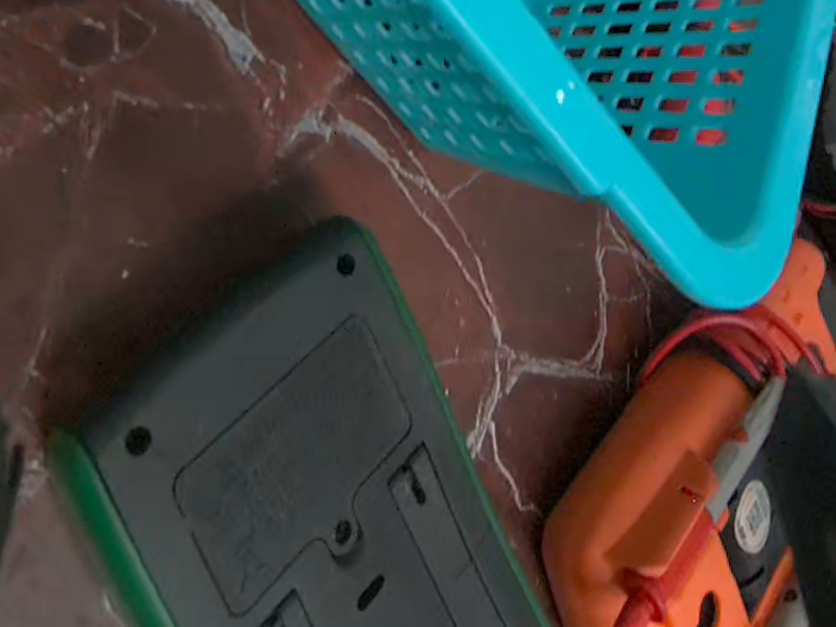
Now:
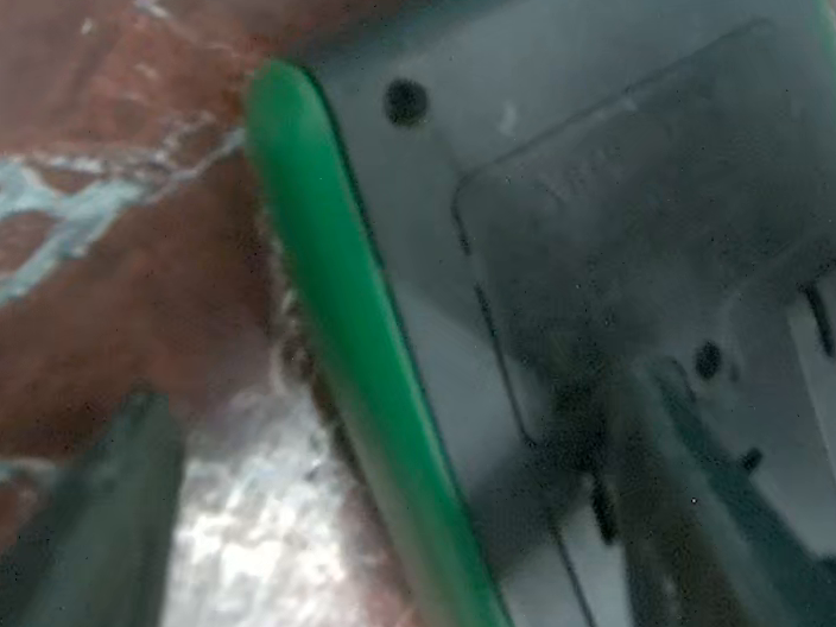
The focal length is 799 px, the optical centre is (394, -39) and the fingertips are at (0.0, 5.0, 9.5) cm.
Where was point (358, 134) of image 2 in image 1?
[112, 470]
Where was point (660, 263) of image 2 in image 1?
[305, 482]
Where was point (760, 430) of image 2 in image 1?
[382, 561]
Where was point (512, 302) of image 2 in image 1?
[215, 537]
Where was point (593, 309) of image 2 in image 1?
[265, 524]
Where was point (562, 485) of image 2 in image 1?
out of view
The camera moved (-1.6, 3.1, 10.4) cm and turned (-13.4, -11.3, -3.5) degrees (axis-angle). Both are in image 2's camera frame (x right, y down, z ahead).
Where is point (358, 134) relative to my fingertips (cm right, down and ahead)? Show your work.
Match in image 1: (112, 470)
Lens distortion: small, but non-square pixels can throw off triangulation
Depth ≈ 9.1 cm
Right of the camera = (x - centre x) × depth / focal length = (358 - 394) × 9.1 / 799 = -0.4 cm
Down from the camera = (y - centre y) × depth / focal length = (134 - (-39)) × 9.1 / 799 = 2.0 cm
From the fingertips = (right, down, depth) - fingertips = (-0.4, 2.0, 9.1) - (0.0, 5.0, 9.5) = (-0.4, -3.0, -0.4) cm
Would the fingertips close on that exact spot? no
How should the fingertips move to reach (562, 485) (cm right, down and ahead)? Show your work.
Match in image 1: out of view, so can't triangulate
Depth ≈ 9.7 cm
Right of the camera ≈ 2.0 cm
Down from the camera ≈ 5.9 cm
From the fingertips = (right, down, depth) - fingertips = (2.0, 5.9, 9.7) - (0.0, 5.0, 9.5) = (2.0, 0.9, 0.2) cm
Would the fingertips close on that exact spot? maybe
